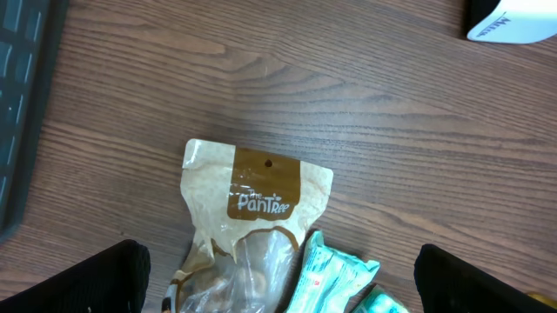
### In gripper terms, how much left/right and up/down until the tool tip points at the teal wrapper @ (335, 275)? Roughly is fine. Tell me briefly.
56 millimeters to the right and 154 millimeters down, roughly.

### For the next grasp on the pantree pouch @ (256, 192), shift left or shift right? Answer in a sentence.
I'm going with left.

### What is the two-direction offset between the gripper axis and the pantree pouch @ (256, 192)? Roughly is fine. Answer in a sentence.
To line the gripper up with the pantree pouch @ (256, 192) in its own frame, it should move 20 millimeters to the left and 68 millimeters down.

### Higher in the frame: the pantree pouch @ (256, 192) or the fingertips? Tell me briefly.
In the frame, the pantree pouch @ (256, 192) appears higher than the fingertips.

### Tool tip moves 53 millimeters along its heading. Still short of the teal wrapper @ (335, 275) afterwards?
Yes

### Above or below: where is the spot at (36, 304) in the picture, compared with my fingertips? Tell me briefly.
The spot at (36, 304) appears below the fingertips in the picture.

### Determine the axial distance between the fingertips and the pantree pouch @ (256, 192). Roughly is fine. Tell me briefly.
Around 143 millimeters forward.

